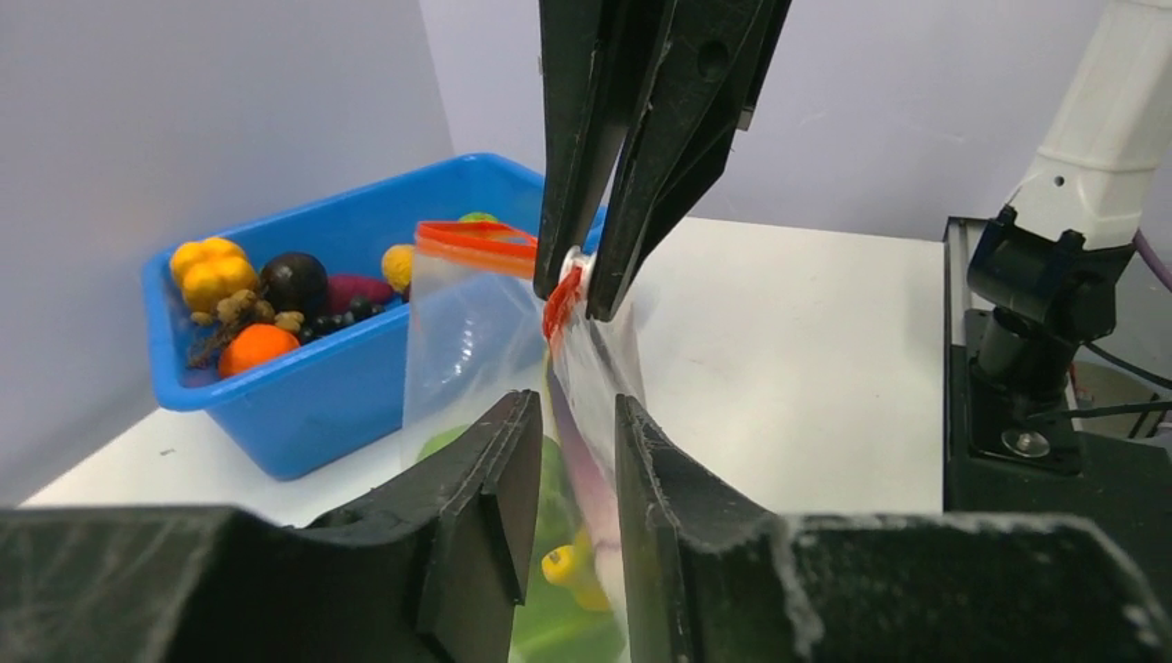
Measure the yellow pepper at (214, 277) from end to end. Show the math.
True size ≈ 5.9 cm
Edge pixels: (194, 242), (226, 297)
Size in pixels = √((226 - 194)² + (297 - 242)²) = 64 px
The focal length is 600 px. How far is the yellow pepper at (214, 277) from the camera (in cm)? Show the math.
Depth = focal length × true size / size in pixels = 600 × 5.9 / 64 = 55.3 cm
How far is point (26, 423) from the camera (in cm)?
53.6
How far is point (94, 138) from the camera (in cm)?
54.5
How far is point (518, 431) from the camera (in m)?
0.119
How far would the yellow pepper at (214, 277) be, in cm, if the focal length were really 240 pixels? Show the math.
Depth = focal length × true size / size in pixels = 240 × 5.9 / 64 = 22.1 cm
